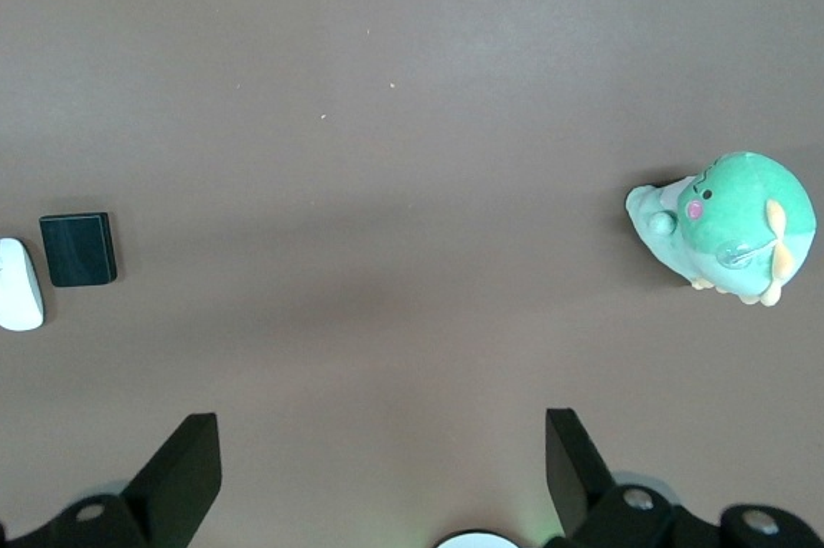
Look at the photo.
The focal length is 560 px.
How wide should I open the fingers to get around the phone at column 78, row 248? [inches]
3.0
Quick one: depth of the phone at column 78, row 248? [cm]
62.9
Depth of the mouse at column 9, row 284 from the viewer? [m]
0.630
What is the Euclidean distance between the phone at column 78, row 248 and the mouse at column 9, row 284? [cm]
9.1
